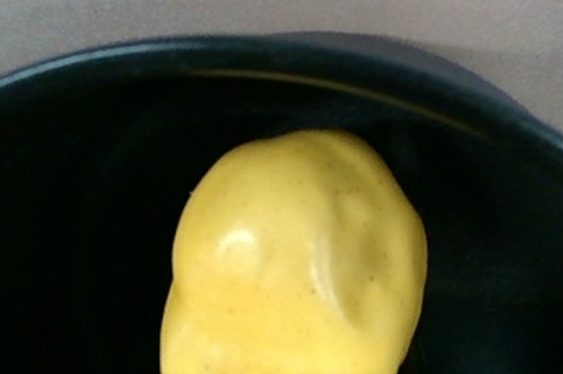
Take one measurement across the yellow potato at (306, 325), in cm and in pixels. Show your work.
Real size ≈ 5.0 cm
Edges: (166, 305), (409, 341)
Apparent size = sqrt((409 - 166)^2 + (341 - 305)^2) = 246 px
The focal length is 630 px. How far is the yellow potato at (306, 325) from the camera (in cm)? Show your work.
Depth = focal length * real size / apparent size = 630 * 5.0 / 246 = 12.8 cm
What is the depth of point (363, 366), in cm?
12.1
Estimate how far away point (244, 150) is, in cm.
12.8
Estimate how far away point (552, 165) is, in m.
0.120
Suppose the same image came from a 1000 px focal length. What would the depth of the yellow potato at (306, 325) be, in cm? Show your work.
Depth = focal length * real size / apparent size = 1000 * 5.0 / 246 = 20.3 cm
